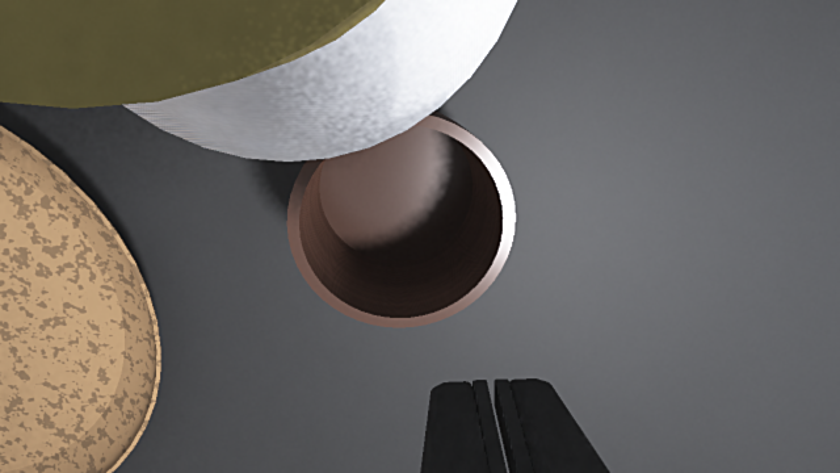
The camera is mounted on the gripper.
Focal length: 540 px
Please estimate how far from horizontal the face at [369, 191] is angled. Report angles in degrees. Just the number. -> 0
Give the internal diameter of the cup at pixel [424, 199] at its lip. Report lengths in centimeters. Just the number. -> 4.7
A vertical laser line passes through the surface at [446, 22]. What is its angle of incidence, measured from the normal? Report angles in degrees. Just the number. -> 64
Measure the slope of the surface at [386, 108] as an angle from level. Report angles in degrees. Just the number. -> 64
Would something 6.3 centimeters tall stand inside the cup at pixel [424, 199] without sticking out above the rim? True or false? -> false
